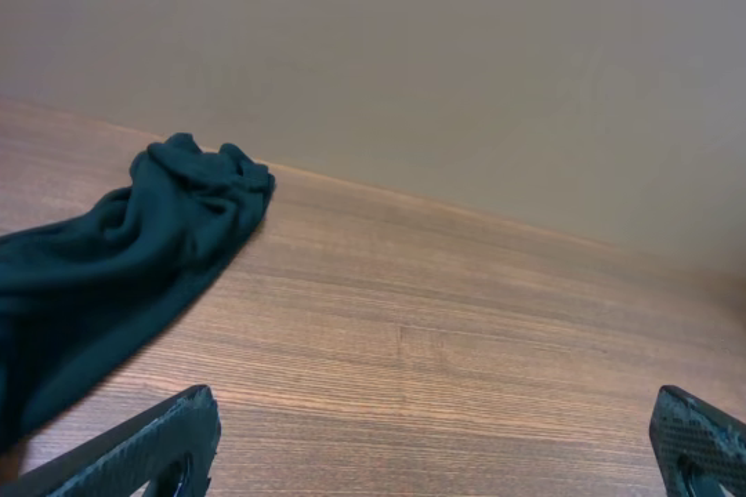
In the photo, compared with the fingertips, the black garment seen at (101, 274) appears higher.
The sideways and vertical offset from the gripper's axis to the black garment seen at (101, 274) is 0.208 meters left and 0.062 meters down.
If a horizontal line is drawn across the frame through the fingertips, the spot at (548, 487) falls below it.
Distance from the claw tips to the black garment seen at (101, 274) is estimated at 0.275 meters.
